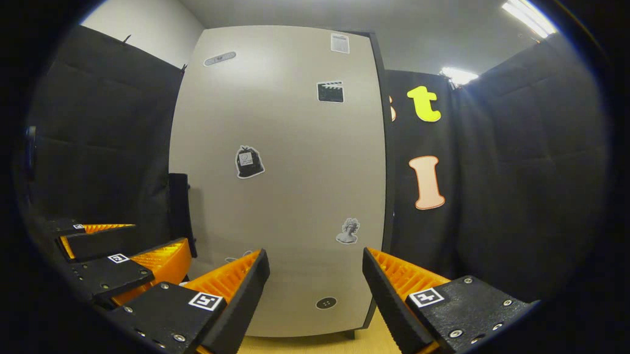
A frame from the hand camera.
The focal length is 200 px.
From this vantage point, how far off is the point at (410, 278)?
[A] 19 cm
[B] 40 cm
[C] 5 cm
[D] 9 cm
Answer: D
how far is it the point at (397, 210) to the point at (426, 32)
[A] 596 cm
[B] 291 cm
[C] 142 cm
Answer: C
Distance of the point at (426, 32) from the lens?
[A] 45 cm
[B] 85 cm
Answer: B
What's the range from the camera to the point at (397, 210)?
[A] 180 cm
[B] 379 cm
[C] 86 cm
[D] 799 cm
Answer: C
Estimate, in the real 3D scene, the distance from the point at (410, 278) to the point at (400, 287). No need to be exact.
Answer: 1 cm.
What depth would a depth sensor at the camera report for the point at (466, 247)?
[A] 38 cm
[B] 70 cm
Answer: B
